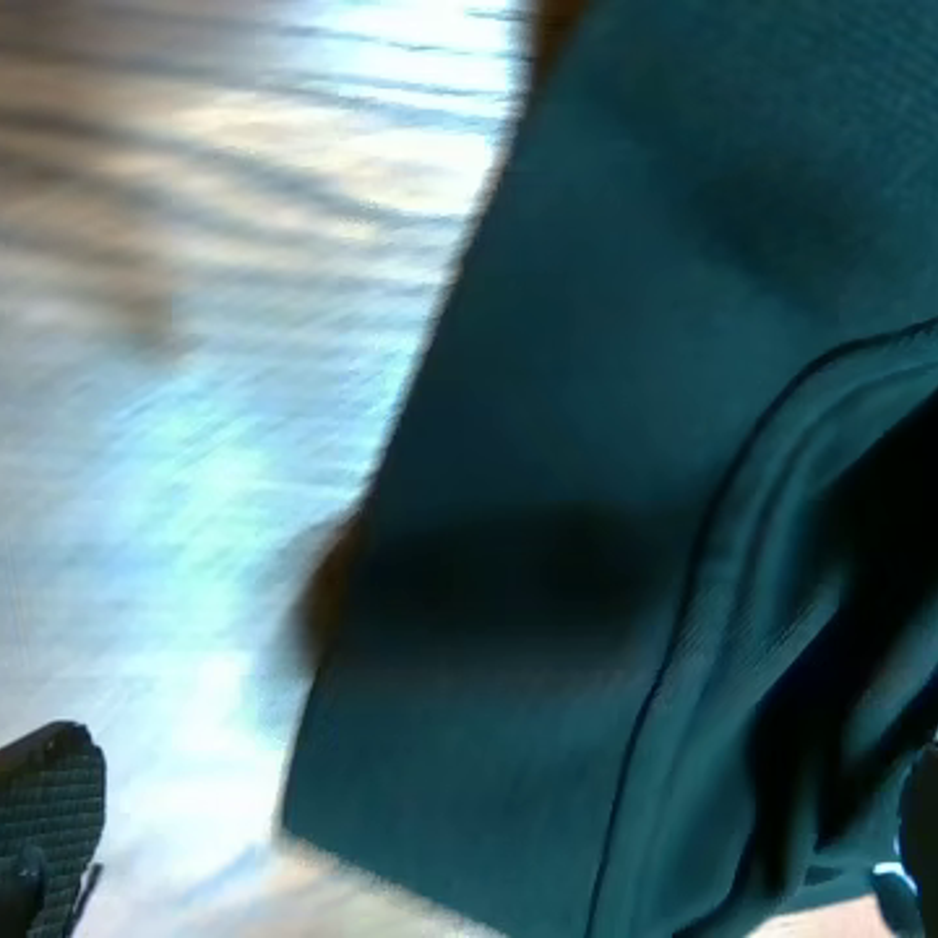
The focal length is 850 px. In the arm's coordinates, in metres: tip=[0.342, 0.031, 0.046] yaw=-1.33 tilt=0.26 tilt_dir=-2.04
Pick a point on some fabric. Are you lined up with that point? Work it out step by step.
Fabric: pixel (855, 485)
Spot straight below the gripper: (440, 489)
Error right in the image ≈ 0.065 m
Error up in the image ≈ 0.002 m
Image right, in the arm's axes = (cos(yaw), sin(yaw)) = (cos(-1.33), sin(-1.33)) = (0.238, -0.971)
Image up, in the arm's axes = (-sin(yaw), cos(yaw)) = (0.971, 0.238)
Move = error right × image right + error up × image up = 0.065 × (0.238, -0.971) + 0.002 × (0.971, 0.238) = (0.017, -0.063) m
Target = tip + move = (0.342, 0.031) + (0.017, -0.063) = (0.359, -0.032) m
Length of the move = √(0.017² + (-0.063)²) = 0.065 m
Lined up (within 0.02 m)? 0.065 ≥ 0.02, so no
